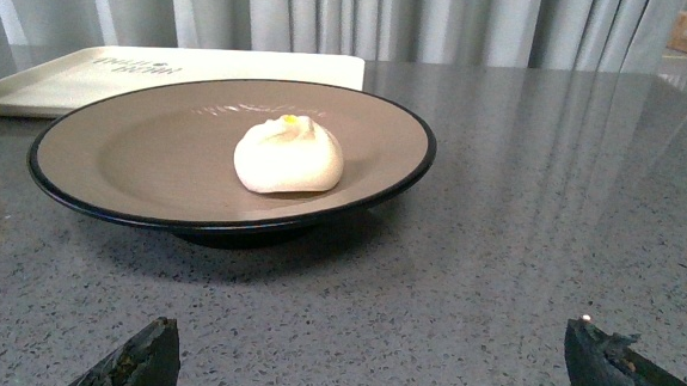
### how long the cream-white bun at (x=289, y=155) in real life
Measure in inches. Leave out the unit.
2.3

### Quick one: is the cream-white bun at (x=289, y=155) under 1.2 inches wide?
Nope.

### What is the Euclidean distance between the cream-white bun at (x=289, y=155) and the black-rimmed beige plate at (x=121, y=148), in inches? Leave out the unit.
4.6

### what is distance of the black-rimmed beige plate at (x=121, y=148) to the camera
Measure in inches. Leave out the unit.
11.4

